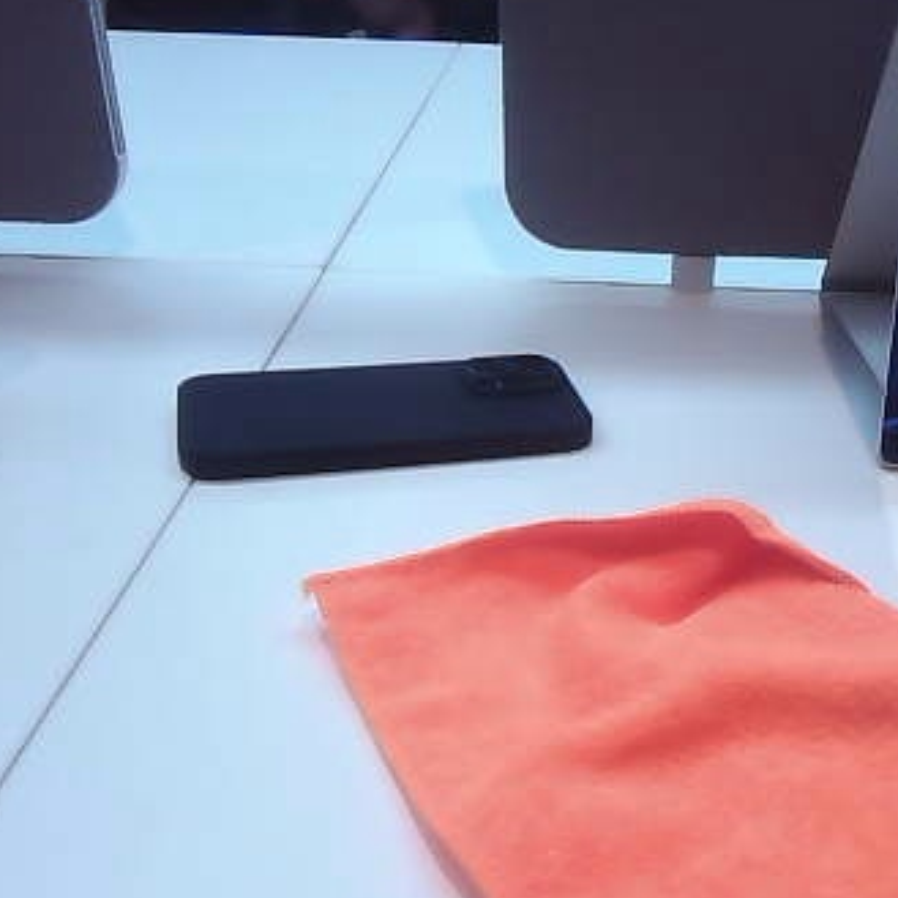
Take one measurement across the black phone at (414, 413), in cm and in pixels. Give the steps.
Real size ≈ 16.1 cm
Endpoints: (180, 429), (583, 403)
Size in the image = √((583 - 180)² + (429 - 403)²) = 404 px
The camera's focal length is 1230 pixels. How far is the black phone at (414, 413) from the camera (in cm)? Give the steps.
Distance = focal length · real size / size in the image = 1230 · 16.1 / 404 = 49.0 cm
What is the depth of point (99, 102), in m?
0.62
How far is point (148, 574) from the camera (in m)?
0.41
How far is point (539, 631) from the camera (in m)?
0.38
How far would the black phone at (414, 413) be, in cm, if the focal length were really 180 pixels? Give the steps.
Distance = focal length · real size / size in the image = 180 · 16.1 / 404 = 7.2 cm
